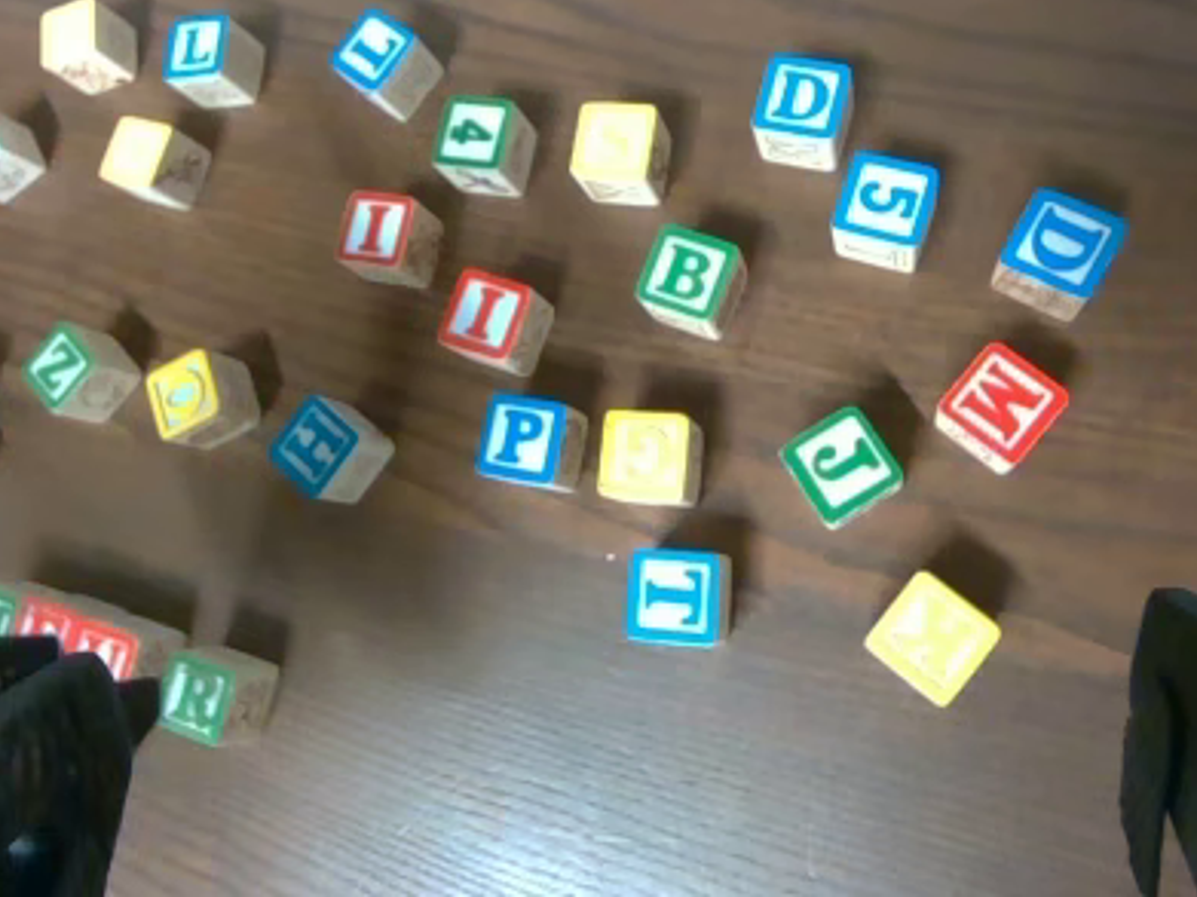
Guess how far the block at pixel (1002, 408) is from the lens. Answer in a sentence. Judging by eye, the block at pixel (1002, 408) is 0.315 m from the camera.
Jaw opening for the block at pixel (1002, 408)? Answer in a sentence. Measured across, the block at pixel (1002, 408) comes to 0.030 m.
How far does the yellow cube at pixel (932, 638) sit from the block at pixel (1002, 408)? Answer in a sentence. The actual distance between the block at pixel (1002, 408) and the yellow cube at pixel (932, 638) is close to 0.075 m.
